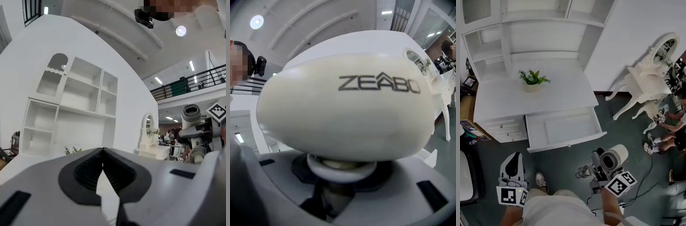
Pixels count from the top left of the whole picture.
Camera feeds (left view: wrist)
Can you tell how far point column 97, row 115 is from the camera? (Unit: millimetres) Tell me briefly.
About 958 mm from the camera.
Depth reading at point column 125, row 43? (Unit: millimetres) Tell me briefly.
About 3649 mm.
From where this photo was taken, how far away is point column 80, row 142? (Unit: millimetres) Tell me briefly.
Looks like 947 mm.
